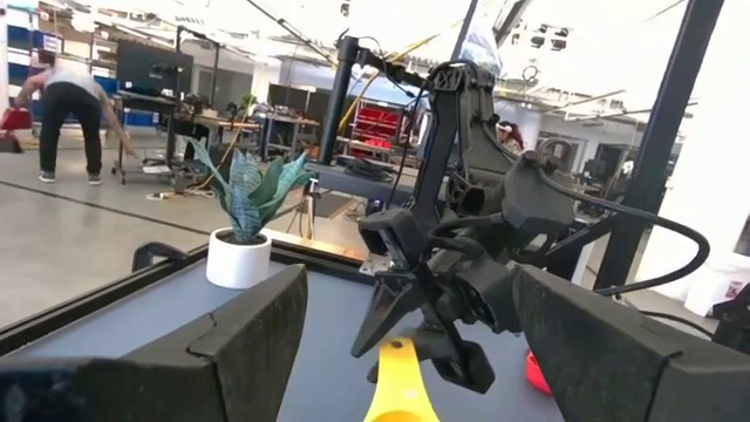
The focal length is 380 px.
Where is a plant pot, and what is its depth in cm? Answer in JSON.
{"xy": [238, 261], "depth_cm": 61.3}
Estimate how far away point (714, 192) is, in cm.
324.6
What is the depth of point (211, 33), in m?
5.077
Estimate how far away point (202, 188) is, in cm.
462.9
